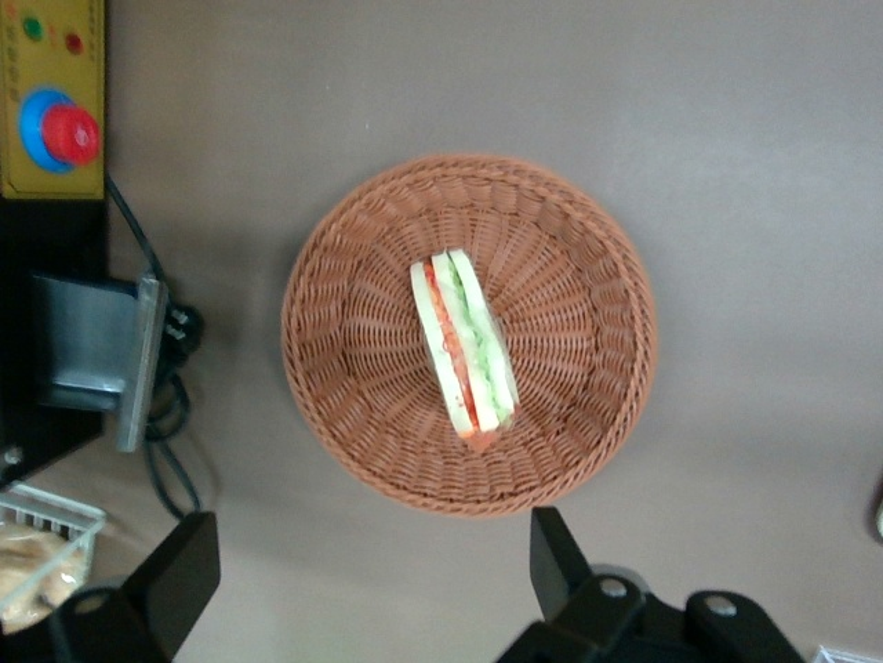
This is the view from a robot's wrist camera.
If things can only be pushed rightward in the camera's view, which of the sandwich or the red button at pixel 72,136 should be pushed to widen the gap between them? The sandwich
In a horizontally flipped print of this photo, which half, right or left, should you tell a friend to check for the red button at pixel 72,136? Right
